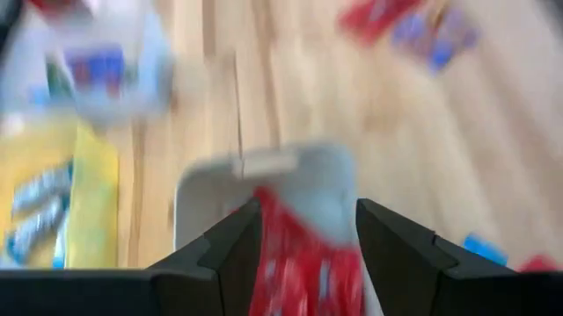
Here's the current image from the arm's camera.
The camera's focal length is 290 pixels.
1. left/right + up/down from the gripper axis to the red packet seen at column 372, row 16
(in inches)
Shift 3.8 inches to the right and 4.1 inches up.
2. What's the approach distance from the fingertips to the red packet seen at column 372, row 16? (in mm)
Roughly 292 millimeters ahead of the tips.
